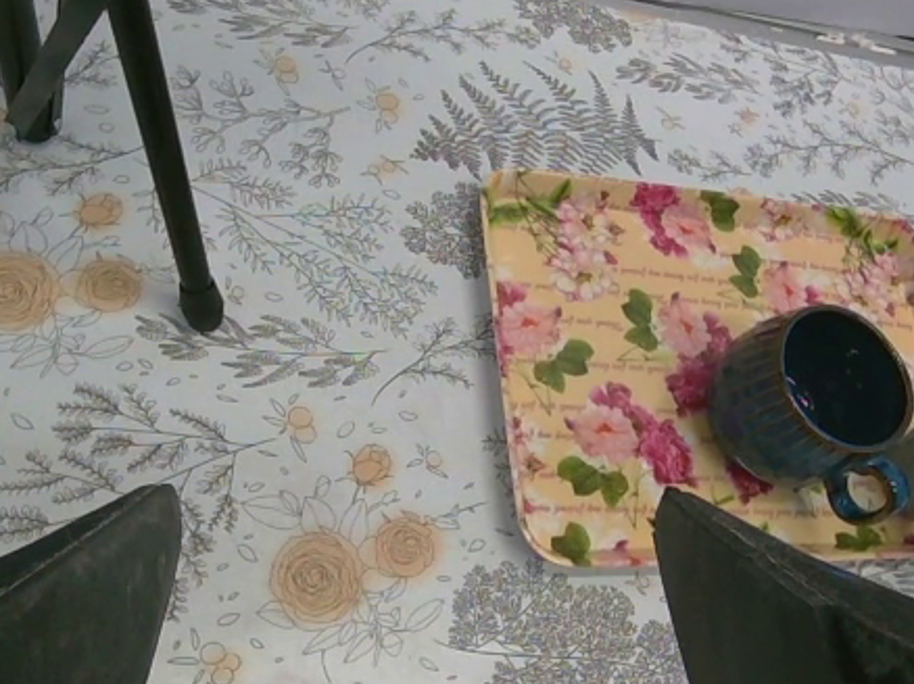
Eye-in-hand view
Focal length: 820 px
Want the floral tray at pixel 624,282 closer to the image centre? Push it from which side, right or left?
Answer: right
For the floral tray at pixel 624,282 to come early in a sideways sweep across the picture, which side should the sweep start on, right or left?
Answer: right
